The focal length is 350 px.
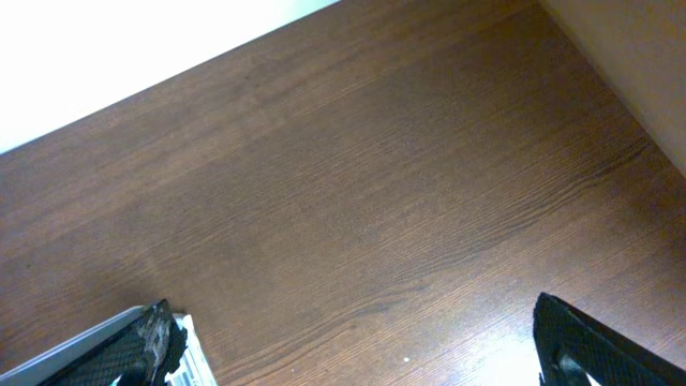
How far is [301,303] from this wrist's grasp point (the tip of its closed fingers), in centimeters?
34.2

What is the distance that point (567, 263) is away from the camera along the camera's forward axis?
0.426m

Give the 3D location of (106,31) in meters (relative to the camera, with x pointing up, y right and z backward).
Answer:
(0.189, -0.275, -0.406)

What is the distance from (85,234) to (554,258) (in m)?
0.595

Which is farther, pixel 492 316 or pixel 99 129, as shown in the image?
pixel 99 129

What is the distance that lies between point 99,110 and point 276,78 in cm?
25.5

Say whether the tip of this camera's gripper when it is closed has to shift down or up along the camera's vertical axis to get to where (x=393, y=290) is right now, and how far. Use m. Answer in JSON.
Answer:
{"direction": "down", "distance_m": 0.084}

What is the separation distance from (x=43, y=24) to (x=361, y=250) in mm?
431

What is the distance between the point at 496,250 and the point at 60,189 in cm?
57.3

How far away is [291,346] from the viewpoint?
1.333ft

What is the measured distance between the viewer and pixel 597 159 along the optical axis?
1.515 ft

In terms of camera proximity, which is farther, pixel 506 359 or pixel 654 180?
pixel 654 180

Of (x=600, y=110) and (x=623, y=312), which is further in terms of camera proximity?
(x=600, y=110)

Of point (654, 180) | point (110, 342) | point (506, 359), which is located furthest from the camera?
point (654, 180)

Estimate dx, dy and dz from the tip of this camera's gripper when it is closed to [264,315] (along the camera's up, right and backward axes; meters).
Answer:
(-0.114, -0.090, -0.321)

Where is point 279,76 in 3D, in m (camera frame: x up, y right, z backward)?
(0.166, -0.088, -0.502)

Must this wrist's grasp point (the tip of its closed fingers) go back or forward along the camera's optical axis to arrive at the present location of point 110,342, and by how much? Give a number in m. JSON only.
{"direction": "back", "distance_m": 0.025}

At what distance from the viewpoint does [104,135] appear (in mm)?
480

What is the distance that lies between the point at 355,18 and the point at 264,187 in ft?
0.962

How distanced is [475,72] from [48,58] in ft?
1.782

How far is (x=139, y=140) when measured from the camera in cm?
47.7

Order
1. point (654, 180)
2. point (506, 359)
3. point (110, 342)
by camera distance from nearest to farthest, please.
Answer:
point (110, 342) < point (506, 359) < point (654, 180)

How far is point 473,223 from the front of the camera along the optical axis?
441mm

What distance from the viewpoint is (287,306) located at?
0.418 m

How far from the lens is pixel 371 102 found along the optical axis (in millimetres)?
489

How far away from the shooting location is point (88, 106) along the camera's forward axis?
0.483 m

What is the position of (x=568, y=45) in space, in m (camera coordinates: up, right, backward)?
(0.216, 0.338, -0.509)
